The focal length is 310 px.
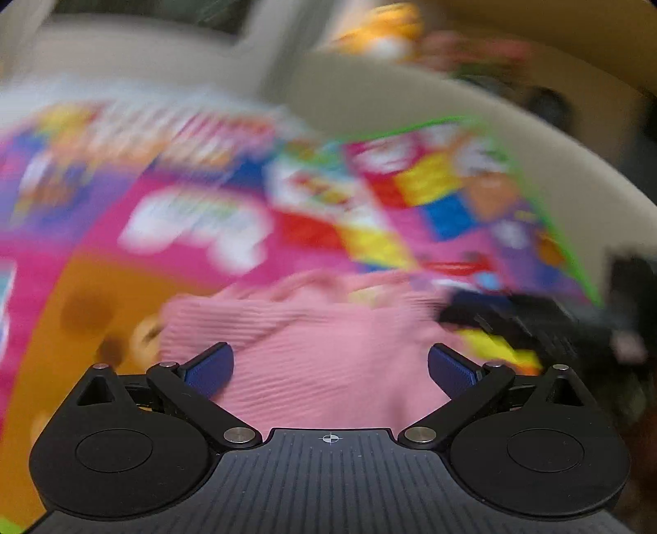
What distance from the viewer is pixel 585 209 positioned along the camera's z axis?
360mm

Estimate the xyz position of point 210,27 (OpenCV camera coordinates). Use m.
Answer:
(-0.758, -1.529, 1.347)

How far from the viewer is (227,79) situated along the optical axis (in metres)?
1.600

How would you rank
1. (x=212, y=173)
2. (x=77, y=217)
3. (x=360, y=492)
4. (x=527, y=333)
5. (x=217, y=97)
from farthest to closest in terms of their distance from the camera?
(x=217, y=97), (x=212, y=173), (x=77, y=217), (x=527, y=333), (x=360, y=492)

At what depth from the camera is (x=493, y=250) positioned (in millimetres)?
469

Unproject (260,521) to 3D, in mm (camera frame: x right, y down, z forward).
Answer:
(-11, 41, 36)

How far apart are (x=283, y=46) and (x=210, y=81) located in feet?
1.708

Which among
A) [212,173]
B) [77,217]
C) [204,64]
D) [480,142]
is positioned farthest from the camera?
[204,64]

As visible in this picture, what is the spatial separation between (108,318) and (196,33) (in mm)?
1997

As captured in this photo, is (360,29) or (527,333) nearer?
(527,333)

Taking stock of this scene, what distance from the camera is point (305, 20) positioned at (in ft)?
4.627

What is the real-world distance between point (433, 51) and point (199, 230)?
1.296 m

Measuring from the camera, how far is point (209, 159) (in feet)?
1.389

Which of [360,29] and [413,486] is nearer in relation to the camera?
[413,486]

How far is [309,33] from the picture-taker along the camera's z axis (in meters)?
1.423

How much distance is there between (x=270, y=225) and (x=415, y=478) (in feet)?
1.044

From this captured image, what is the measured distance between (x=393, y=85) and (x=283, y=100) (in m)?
0.595

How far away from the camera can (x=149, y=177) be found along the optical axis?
317mm

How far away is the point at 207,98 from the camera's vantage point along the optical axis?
2.580 feet

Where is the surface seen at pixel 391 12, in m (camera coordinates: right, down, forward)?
(0.243, -1.037, 0.880)

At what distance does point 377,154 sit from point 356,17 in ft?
2.808

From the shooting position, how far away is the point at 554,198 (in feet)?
1.319
